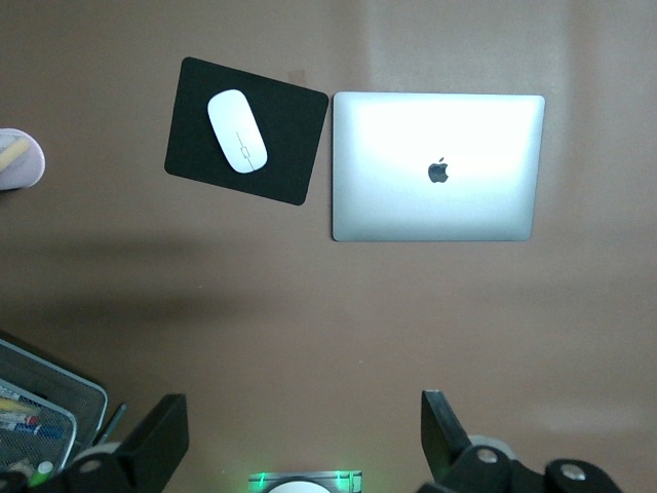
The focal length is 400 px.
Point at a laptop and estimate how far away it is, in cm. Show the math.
Location: (432, 166)
Opposite edges: (333, 166), (537, 166)
Size in pixels = 537 - 333 = 204 px
Physical size ~ 30.2 cm
Distance from the camera = focal length * physical size / size in pixels = 400 * 30.2 / 204 = 59.2 cm
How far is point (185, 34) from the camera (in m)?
0.532
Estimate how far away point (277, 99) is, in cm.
55.3
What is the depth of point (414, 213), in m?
0.591
